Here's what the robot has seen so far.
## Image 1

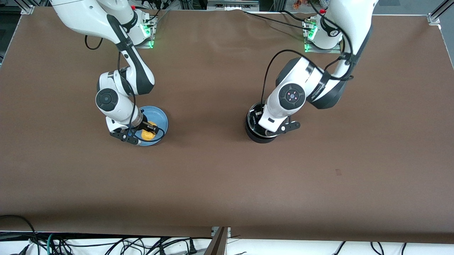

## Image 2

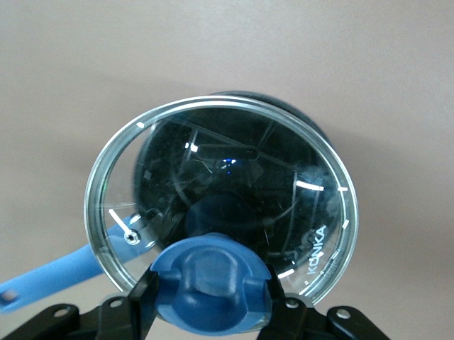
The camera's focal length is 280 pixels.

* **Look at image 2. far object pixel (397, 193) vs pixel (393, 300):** pixel (393, 300)
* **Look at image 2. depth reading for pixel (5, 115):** 281 mm
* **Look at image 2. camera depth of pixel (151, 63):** 256 mm
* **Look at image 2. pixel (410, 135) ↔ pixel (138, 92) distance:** 268 mm
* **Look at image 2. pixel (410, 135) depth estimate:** 267 mm
